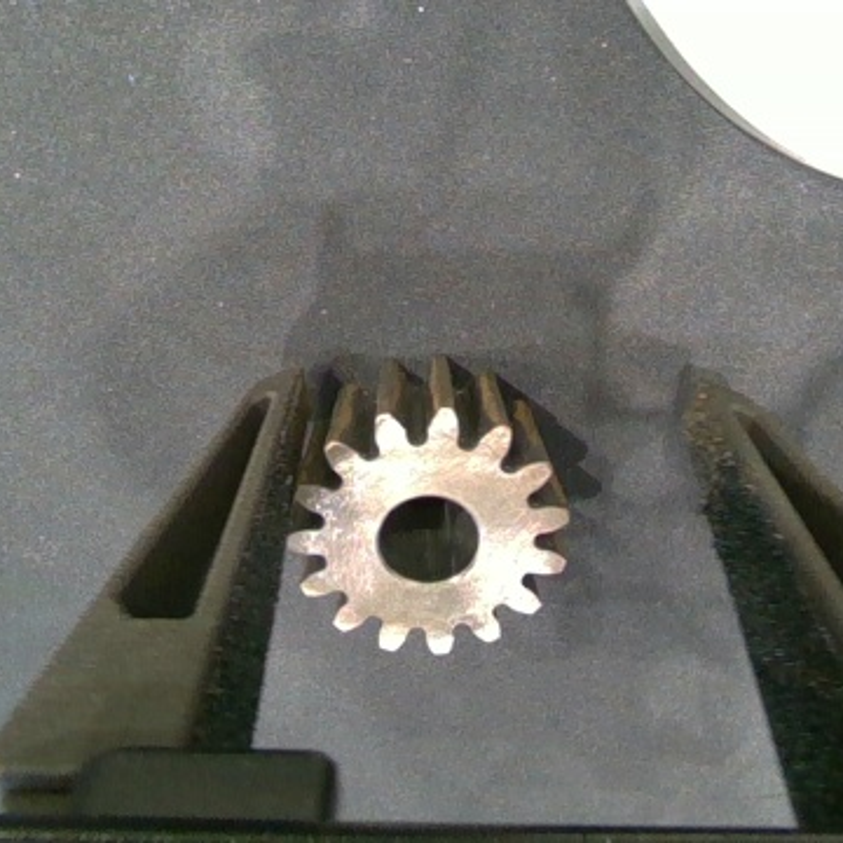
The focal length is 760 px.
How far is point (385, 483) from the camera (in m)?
0.108
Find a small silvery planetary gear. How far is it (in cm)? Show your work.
Location: (410, 574)
Opposite edges: (380, 644), (495, 377)
Apparent span = √((495 − 380)² + (644 − 377)²) = 291 px
Physical span ≈ 4.6 cm
Depth = focal length × physical span / apparent span = 760 × 4.6 / 291 = 12.0 cm
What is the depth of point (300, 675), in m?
0.154
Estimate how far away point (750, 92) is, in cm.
10.9
